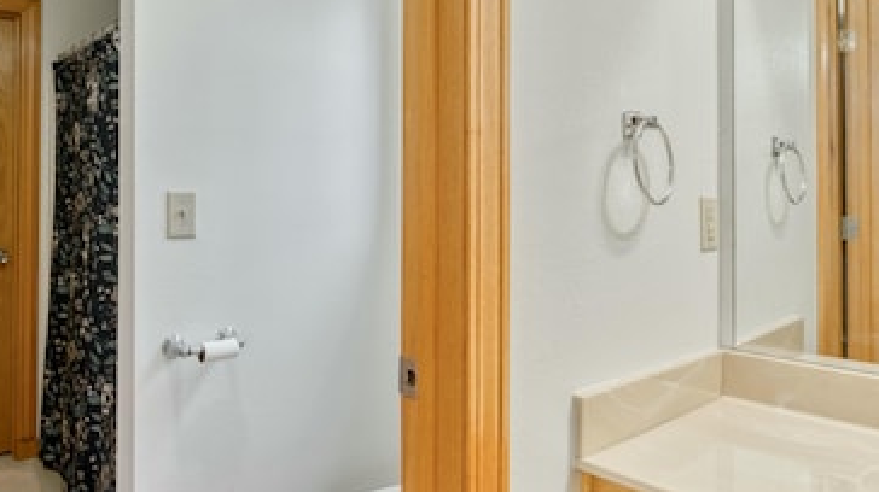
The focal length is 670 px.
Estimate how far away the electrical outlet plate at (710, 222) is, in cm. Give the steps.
Opposite edges: (708, 197), (709, 253)
Actual span ≈ 11.7 cm
Span in pixels = sqrt((709 - 708)^2 + (253 - 197)^2) = 56 px
Depth = focal length * actual span / span in pixels = 670 * 11.7 / 56 = 140.0 cm
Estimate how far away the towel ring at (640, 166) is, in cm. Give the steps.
Opposite edges: (634, 110), (666, 204)
Actual span ≈ 17.7 cm
Span in pixels = sqrt((666 - 634)^2 + (204 - 110)^2) = 99 px
Depth = focal length * actual span / span in pixels = 670 * 17.7 / 99 = 119.8 cm
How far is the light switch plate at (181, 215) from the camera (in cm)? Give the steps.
Opposite edges: (181, 191), (181, 240)
Actual span ≈ 12.9 cm
Span in pixels = 240 - 191 = 49 px
Depth = focal length * actual span / span in pixels = 670 * 12.9 / 49 = 176.4 cm
